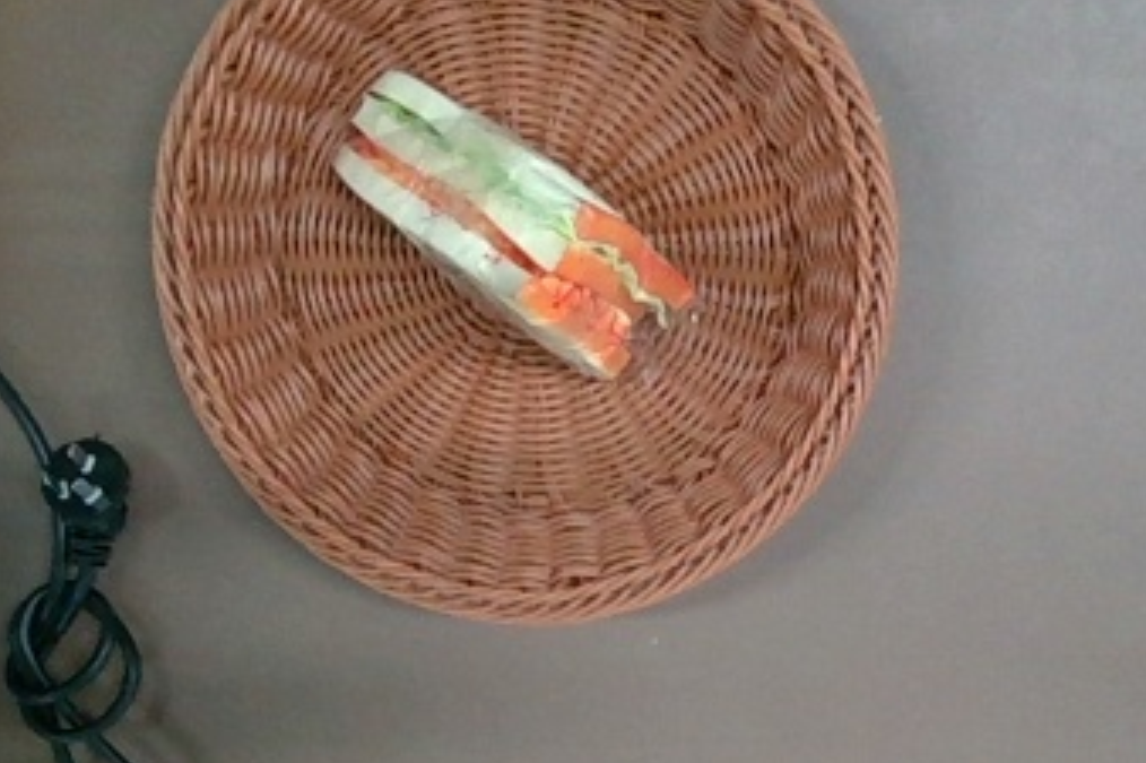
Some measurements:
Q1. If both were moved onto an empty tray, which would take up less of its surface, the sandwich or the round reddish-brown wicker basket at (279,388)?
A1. The sandwich.

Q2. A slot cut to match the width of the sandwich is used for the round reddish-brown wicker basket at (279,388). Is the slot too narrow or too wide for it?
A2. Too narrow.

